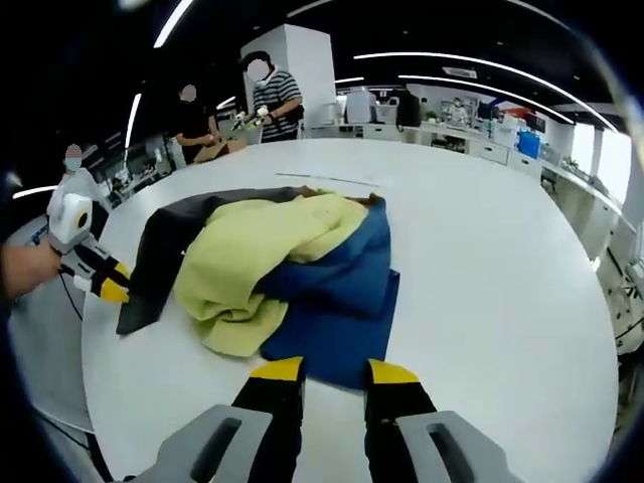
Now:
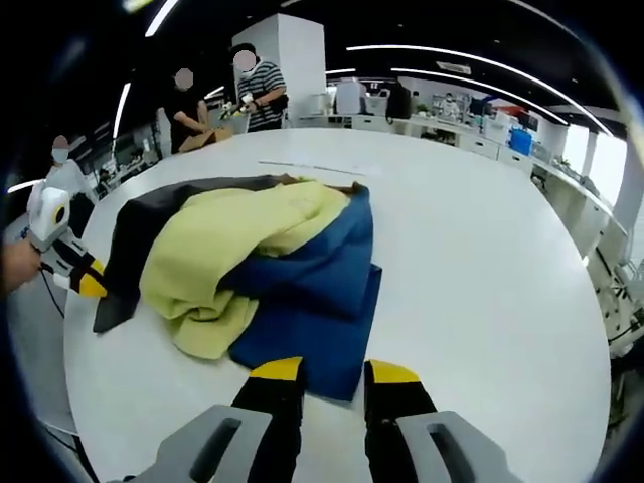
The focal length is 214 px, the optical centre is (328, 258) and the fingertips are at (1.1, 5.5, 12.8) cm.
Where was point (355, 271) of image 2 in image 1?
[375, 276]
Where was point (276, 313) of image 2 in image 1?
[303, 314]
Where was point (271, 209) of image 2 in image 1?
[296, 220]
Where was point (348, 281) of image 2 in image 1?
[369, 285]
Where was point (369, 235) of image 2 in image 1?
[387, 244]
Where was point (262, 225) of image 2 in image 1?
[289, 235]
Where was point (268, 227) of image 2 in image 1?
[295, 237]
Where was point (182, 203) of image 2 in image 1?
[210, 213]
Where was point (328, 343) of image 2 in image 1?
[353, 341]
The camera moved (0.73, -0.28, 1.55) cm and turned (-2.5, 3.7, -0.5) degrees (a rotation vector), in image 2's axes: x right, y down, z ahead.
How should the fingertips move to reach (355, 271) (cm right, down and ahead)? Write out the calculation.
In image 1: (375, 276)
Lens distortion: small
Corrected for the turn = (375, 276) rotated by (2.5, -3.7, 0.5) degrees = (360, 267)
Shift in x = 360 - 355 = 5 px, too small to triangulate
Depth by eye ≈ 15.2 cm
Right of the camera = (x - centre x) × depth / focal length = (355 - 328) × 15.2 / 214 = 1.9 cm
Down from the camera = (y - centre y) × depth / focal length = (271 - 258) × 15.2 / 214 = 0.9 cm
From the fingertips = (right, down, depth) - fingertips = (1.9, 0.9, 15.2) - (1.1, 5.5, 12.8) = (0.8, -4.6, 2.4) cm
Would the fingertips close on that exact spot? no
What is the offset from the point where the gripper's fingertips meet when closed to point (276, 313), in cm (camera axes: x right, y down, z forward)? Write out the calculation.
In image 1: (303, 314)
Lens distortion: too large to triangulate
Depth by eye ≈ 13.9 cm
Right of the camera ≈ -3.6 cm
Down from the camera ≈ 3.7 cm
From the fingertips = (right, down, depth) - fingertips = (-3.6, 3.7, 13.9) - (1.1, 5.5, 12.8) = (-4.7, -1.8, 1.1) cm
Would the fingertips close on that exact spot? no
